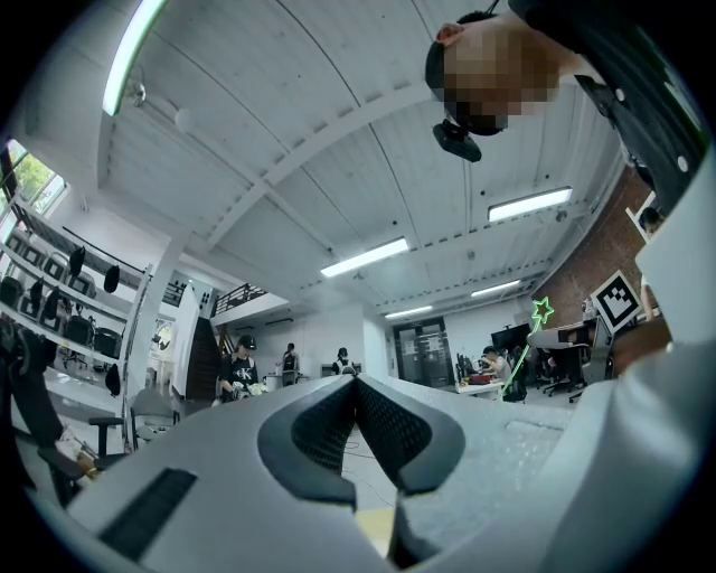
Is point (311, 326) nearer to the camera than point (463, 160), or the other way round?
point (463, 160)
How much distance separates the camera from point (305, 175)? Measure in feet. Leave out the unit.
4.8
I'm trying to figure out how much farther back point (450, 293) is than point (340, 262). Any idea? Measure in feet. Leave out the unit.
6.3
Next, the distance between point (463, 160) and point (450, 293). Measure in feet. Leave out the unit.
11.1
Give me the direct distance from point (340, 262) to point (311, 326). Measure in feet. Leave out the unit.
10.0
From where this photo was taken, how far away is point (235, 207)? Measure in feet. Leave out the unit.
5.2
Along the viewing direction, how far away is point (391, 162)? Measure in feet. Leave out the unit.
4.6
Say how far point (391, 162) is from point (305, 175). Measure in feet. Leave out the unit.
2.8
